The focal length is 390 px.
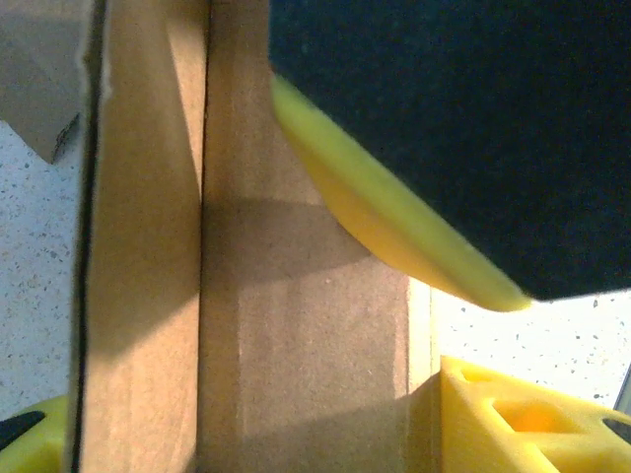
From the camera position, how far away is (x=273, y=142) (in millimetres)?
75

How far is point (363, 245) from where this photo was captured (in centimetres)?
7.2

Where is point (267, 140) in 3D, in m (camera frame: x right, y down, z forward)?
(-0.009, -0.019, 0.075)

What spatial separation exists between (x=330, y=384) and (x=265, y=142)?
0.156 feet

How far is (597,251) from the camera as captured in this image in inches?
1.23

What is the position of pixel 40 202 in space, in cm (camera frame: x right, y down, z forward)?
(-18.0, -2.2, 24.9)

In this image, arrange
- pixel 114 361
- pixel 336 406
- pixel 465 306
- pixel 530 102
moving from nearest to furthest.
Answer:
pixel 530 102 < pixel 114 361 < pixel 336 406 < pixel 465 306

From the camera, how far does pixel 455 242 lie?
38 mm

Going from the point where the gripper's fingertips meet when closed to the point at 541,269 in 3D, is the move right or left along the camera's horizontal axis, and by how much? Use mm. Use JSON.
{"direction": "right", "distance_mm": 19}

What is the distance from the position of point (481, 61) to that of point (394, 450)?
66mm

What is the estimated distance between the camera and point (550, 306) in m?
0.23

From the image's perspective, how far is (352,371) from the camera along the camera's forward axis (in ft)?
0.23

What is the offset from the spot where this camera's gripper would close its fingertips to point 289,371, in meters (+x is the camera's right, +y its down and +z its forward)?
(-0.006, -0.009, -0.022)

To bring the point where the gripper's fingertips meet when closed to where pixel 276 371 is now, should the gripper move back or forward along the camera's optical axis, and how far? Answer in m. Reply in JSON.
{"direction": "back", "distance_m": 0.021}

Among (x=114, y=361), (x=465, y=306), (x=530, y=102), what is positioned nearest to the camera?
(x=530, y=102)

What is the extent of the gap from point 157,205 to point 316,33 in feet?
0.12

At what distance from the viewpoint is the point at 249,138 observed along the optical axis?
75mm

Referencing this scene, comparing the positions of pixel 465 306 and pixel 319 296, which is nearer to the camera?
pixel 319 296

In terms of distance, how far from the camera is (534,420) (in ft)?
0.23

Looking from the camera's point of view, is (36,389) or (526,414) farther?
(36,389)

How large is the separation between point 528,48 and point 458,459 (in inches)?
2.81

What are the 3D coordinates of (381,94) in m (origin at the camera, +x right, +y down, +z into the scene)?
(0.006, -0.013, 0.036)

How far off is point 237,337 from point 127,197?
0.03 meters

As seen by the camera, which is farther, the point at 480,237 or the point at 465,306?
the point at 465,306

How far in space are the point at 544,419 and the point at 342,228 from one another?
0.05 meters

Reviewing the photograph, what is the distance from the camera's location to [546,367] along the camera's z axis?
22.6 cm

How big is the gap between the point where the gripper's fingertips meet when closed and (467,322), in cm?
16.6
